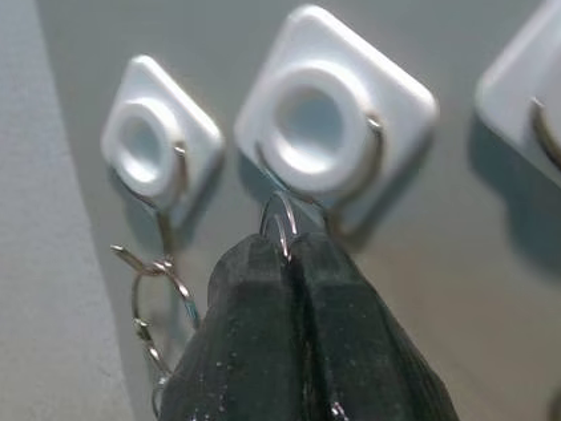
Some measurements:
Which one is more distant from the lens: the surface at (24,310) or the surface at (318,235)?
Answer:
the surface at (24,310)
Along the viewing direction, how far away is the surface at (559,375)?
Answer:
10.8 cm
What depth does the camera see the surface at (431,0) at?
Answer:
10.6 cm
the depth at the surface at (318,77)?
Answer:
11.8 cm
how far is the surface at (559,375) from the surface at (480,98) in real life
Answer:
5.6 cm
Depth estimate for the surface at (480,98), please.
Answer:
10.4 cm
